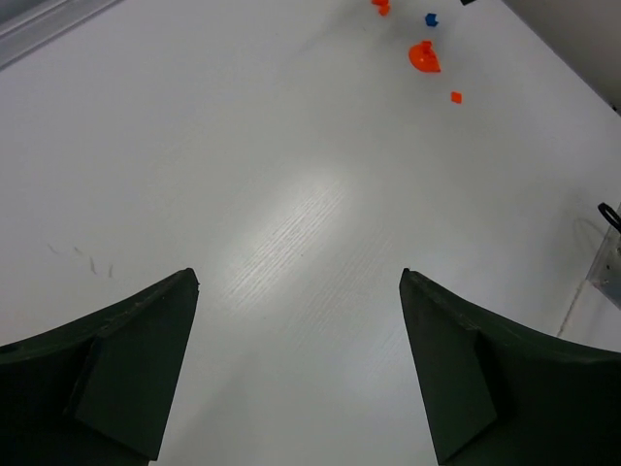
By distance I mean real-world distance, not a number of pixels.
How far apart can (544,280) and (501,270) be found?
0.07m

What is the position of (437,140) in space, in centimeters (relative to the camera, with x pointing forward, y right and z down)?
(53.1, 17.2, -13.1)

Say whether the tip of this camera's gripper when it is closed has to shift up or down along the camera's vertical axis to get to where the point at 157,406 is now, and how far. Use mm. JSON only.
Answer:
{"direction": "down", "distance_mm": 34}

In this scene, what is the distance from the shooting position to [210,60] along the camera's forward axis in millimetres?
463

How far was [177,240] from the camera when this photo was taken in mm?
397

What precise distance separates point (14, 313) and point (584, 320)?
67.2cm

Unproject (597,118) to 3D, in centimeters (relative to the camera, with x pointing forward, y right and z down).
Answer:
(64.6, 48.6, -19.6)

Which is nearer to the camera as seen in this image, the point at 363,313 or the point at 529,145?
the point at 363,313

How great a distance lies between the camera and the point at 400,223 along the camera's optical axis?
1.571 ft

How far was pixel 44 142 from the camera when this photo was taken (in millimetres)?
385

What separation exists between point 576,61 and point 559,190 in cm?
32.2

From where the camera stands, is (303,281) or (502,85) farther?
(502,85)

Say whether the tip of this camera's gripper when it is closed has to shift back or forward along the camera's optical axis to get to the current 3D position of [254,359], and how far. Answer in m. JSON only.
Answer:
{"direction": "forward", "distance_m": 0.239}

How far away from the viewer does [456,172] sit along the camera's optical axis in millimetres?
527

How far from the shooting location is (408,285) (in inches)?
5.54

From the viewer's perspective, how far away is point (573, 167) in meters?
0.60

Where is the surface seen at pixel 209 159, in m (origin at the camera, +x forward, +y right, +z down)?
(0.430, -0.119, -0.084)

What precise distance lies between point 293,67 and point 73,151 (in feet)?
0.92

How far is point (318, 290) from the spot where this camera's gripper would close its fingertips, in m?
0.28

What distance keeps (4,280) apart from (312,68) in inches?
16.40

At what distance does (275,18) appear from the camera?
0.51 m

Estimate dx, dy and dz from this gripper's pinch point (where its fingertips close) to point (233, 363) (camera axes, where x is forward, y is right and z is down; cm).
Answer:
(23.2, -7.5, 11.2)

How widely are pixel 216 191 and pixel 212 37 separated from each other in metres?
0.21

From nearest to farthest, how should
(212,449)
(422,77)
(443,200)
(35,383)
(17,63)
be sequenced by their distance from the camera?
(35,383) < (212,449) < (17,63) < (443,200) < (422,77)

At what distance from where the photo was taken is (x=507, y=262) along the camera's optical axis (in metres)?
0.51

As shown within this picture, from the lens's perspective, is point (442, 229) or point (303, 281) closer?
point (303, 281)

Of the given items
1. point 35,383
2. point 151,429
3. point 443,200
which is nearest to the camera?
point 35,383
